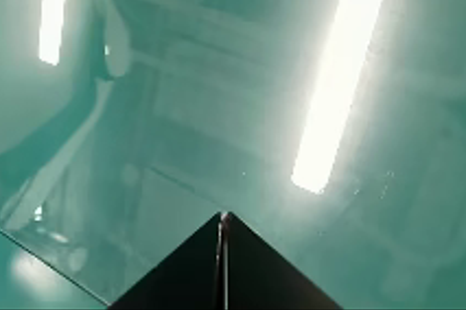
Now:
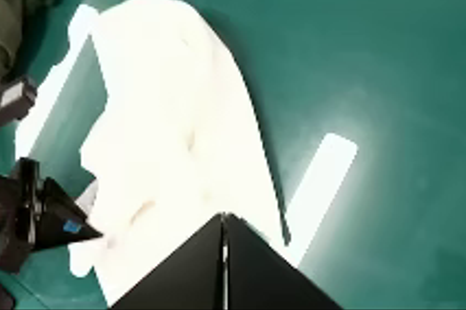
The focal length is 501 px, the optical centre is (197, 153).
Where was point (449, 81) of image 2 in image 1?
out of view
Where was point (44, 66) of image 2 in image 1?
out of view
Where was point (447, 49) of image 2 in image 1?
out of view
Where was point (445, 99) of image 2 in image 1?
out of view
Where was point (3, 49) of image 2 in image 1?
out of view
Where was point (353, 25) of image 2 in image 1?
out of view
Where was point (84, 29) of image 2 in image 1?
out of view
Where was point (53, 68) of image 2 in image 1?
out of view
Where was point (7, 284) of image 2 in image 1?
out of view
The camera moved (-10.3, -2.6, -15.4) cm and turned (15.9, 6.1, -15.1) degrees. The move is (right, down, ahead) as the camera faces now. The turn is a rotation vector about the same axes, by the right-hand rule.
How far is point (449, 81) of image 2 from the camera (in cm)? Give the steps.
Match in image 1: out of view, so can't triangulate
Estimated depth ≈ 46.0 cm
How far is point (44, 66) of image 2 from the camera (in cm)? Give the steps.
Match in image 1: out of view, so can't triangulate
Estimated depth ≈ 72.0 cm
